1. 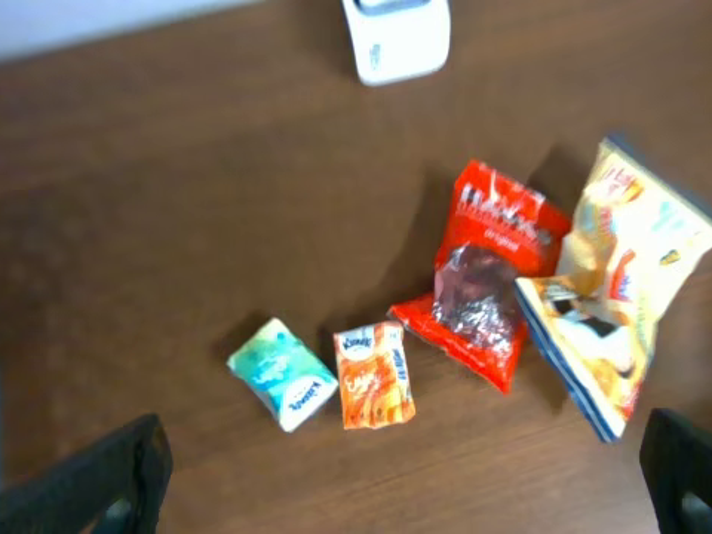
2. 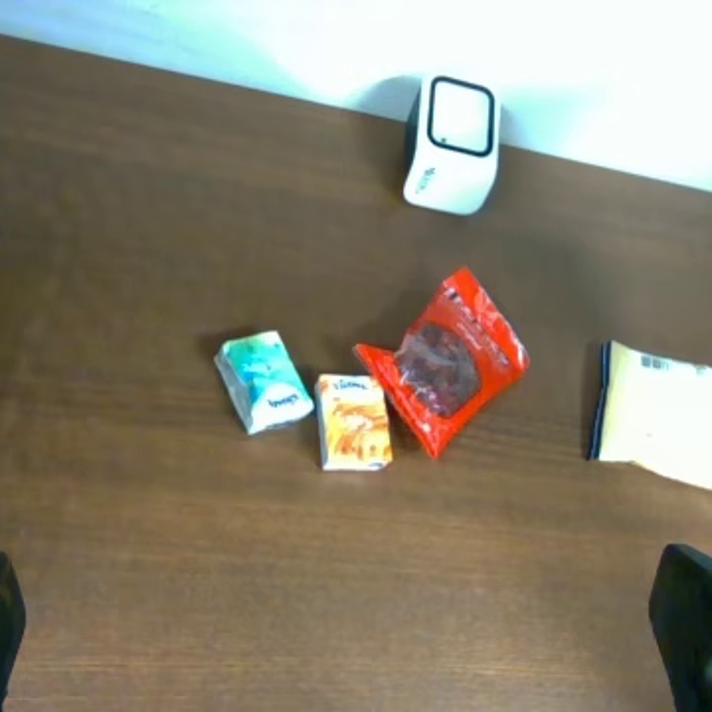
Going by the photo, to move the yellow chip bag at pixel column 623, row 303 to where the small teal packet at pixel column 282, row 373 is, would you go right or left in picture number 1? left
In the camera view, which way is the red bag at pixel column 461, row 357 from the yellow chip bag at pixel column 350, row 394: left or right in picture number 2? right
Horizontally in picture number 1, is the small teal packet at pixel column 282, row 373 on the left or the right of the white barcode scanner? left
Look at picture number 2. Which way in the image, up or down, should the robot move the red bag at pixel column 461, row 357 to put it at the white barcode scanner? up
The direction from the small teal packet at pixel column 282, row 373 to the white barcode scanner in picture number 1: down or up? up
